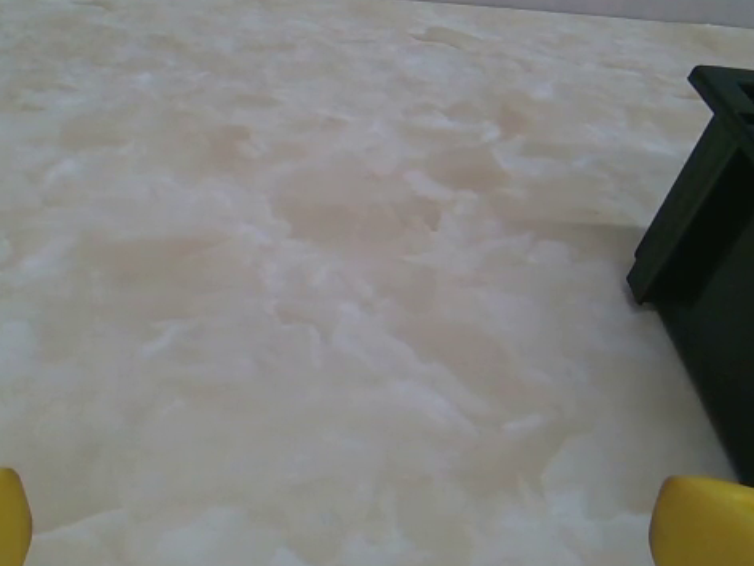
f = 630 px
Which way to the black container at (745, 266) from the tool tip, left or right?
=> Right.
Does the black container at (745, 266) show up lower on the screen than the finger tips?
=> No.
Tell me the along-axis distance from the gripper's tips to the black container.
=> 3.9 in.
